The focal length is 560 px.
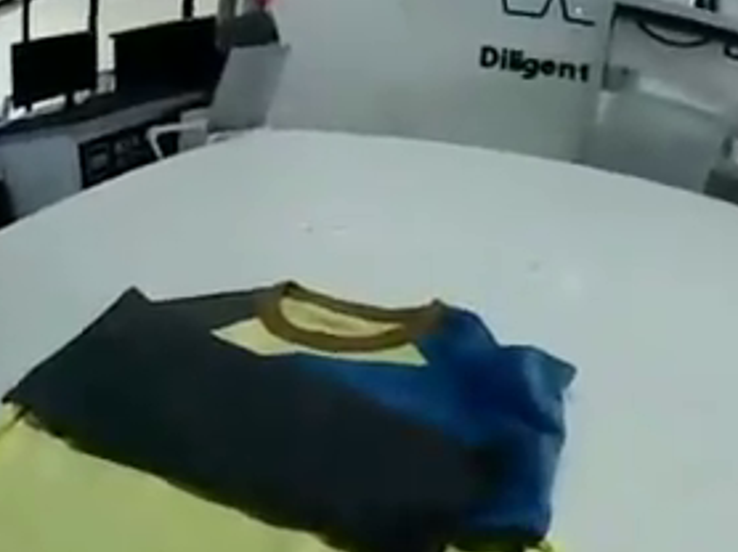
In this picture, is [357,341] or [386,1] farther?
[386,1]

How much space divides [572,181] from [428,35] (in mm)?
2021

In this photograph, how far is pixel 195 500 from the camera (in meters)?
0.242

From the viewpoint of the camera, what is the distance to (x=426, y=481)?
0.245m

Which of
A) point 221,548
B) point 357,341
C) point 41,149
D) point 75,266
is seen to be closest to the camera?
point 221,548

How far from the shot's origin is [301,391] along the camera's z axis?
31.5 centimetres

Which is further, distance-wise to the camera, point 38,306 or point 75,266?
point 75,266

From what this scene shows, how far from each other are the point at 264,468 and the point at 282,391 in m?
0.063

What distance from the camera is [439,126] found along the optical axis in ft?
9.029

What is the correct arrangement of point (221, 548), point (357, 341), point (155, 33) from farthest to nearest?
1. point (155, 33)
2. point (357, 341)
3. point (221, 548)

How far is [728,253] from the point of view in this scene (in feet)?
2.016

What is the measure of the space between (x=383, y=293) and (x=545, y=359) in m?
0.164

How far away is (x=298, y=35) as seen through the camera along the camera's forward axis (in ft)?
9.020

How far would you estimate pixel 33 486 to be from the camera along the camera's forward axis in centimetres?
24.5

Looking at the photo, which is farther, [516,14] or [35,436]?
[516,14]

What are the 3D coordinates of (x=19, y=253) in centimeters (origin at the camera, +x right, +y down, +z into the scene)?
(-41.9, -5.1, 58.4)

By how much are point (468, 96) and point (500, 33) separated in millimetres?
363

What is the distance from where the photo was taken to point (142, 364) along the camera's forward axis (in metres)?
0.339

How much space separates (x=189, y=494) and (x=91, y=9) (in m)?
4.827

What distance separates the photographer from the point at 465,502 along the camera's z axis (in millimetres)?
228

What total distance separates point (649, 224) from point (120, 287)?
0.635 metres

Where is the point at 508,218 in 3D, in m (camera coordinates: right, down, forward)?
(0.161, -0.070, 0.649)

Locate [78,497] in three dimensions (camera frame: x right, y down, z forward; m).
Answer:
(-0.151, 0.101, 0.240)
